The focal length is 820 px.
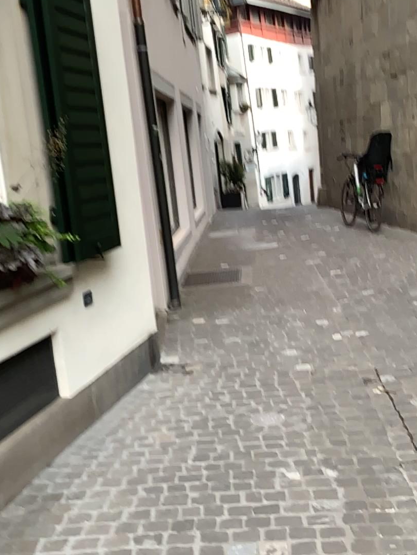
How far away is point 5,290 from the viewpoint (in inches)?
134

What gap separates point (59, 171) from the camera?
410cm

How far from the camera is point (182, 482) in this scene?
3558 mm

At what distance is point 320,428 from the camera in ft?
13.4

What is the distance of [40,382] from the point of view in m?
3.98

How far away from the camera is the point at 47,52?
4074mm

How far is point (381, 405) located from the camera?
4332mm

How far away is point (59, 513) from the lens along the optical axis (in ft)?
10.9

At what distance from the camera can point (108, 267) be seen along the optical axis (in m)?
4.82
